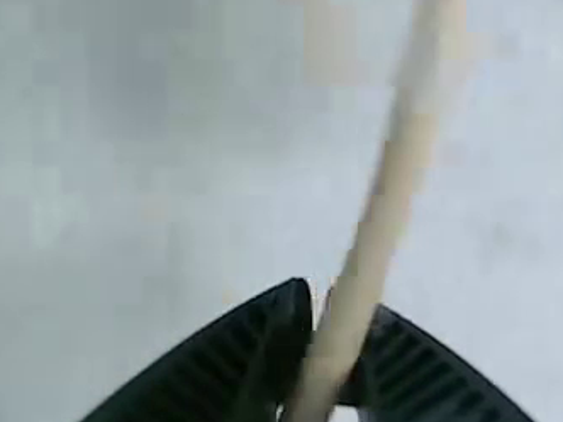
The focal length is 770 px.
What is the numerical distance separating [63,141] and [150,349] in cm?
5.1

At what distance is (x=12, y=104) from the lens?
165 mm

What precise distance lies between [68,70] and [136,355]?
66 millimetres

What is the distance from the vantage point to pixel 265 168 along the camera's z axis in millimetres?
167

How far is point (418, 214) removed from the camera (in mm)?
170

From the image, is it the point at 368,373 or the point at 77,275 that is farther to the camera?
the point at 77,275

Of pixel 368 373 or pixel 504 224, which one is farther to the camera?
pixel 504 224

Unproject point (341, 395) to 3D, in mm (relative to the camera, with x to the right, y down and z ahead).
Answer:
(9, 28, 117)

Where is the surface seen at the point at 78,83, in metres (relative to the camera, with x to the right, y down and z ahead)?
(-0.042, -0.027, 0.163)

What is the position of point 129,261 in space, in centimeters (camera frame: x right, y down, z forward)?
(-3.4, 1.1, 17.3)

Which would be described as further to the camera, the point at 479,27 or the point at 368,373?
the point at 479,27

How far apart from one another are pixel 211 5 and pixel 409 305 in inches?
3.13

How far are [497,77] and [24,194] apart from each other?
105 millimetres

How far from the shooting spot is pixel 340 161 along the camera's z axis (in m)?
0.167

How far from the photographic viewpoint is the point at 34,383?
0.594ft

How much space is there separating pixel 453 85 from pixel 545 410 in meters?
0.082

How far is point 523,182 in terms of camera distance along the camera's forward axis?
0.551ft

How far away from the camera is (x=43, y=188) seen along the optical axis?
17.0 centimetres

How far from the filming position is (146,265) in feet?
0.569

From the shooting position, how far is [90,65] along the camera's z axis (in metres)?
0.162

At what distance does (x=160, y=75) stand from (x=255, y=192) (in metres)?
0.032
